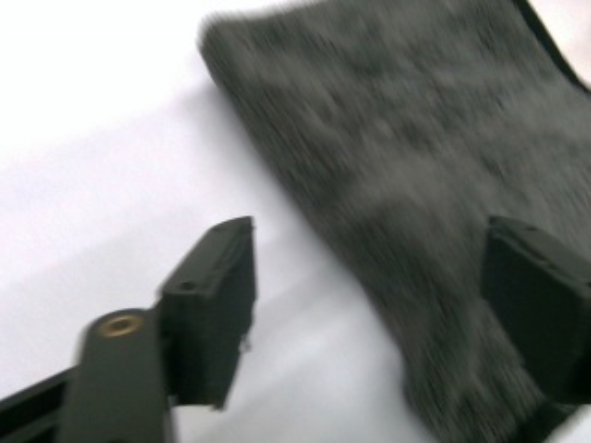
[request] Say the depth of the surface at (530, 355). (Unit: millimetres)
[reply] 76
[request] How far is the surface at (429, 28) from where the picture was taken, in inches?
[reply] 7.2
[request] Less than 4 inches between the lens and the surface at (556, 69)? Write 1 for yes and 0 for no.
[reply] 0
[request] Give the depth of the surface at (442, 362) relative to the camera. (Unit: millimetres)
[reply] 117
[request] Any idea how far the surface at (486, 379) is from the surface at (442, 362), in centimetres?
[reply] 1.5
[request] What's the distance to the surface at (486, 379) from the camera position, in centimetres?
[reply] 11.7
